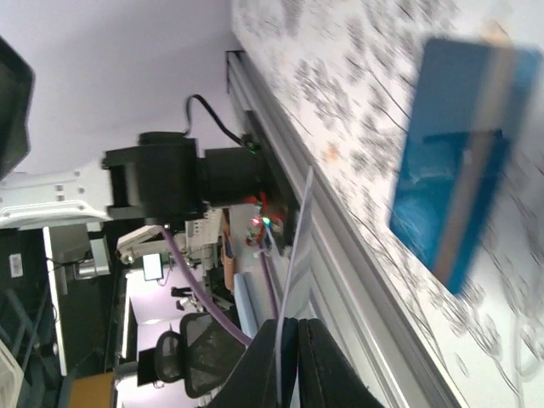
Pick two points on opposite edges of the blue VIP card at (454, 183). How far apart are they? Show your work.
True size ≈ 8.5 cm
Edge pixels: (434, 273), (486, 44)
Size in pixels = √((486 − 434)² + (273 − 44)²) = 235 px
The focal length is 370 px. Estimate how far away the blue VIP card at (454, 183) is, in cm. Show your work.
Depth = focal length × true size ÷ size in pixels = 370 × 8.5 ÷ 235 = 13.4 cm
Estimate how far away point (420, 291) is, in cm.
16.0
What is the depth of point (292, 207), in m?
0.313
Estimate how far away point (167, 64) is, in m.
0.596
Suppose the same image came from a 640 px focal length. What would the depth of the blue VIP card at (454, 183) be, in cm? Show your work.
Depth = focal length × true size ÷ size in pixels = 640 × 8.5 ÷ 235 = 23.1 cm
